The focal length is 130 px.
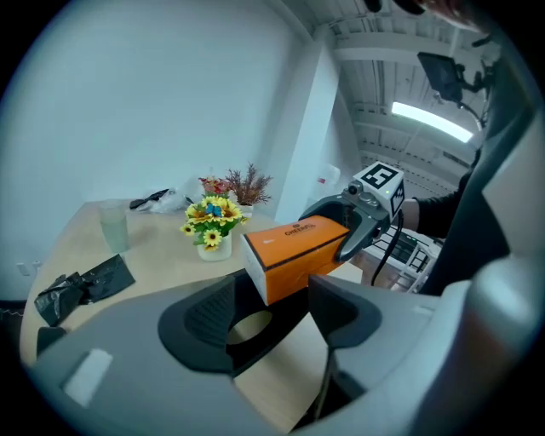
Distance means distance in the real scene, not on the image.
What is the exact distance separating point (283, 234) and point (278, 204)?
100.4 cm

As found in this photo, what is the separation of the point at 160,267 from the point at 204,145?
0.736 meters

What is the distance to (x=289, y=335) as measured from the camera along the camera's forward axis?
0.694 feet

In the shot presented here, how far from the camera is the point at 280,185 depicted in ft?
3.707

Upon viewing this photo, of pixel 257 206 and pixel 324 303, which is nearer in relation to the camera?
pixel 324 303

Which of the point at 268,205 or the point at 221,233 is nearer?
the point at 221,233

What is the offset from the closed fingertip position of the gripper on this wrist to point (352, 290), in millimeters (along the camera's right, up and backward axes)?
(35, 14, 53)

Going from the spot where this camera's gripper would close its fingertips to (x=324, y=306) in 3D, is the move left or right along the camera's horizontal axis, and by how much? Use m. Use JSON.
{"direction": "right", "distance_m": 0.024}

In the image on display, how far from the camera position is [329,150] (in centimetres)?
221.4

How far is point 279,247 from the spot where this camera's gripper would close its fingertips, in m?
0.048

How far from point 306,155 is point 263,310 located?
1237mm

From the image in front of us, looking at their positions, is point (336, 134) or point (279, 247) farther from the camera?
point (336, 134)

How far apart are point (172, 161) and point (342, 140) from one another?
126.75 inches

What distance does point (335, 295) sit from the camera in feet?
0.193

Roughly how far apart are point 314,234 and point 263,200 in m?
0.519

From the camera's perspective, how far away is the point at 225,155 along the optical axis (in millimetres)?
828

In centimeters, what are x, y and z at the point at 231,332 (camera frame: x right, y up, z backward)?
(-7.9, -22.1, -19.0)

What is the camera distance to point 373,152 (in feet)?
11.961

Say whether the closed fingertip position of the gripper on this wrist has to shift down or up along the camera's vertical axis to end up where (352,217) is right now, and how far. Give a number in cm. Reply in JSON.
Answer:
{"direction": "up", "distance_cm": 5.2}

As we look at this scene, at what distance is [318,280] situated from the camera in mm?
77

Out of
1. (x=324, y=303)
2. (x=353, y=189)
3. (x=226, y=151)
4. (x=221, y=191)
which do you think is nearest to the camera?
(x=324, y=303)

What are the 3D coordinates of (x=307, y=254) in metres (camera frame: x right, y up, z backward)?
(0.043, -0.045, -0.149)

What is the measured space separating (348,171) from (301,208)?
3361 mm

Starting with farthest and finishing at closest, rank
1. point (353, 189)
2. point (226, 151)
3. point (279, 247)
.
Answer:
1. point (226, 151)
2. point (353, 189)
3. point (279, 247)

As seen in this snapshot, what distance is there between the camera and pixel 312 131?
3.464 feet

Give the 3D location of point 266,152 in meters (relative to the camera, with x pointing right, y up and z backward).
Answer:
(-0.059, 0.592, -1.097)

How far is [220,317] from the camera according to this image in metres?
0.065
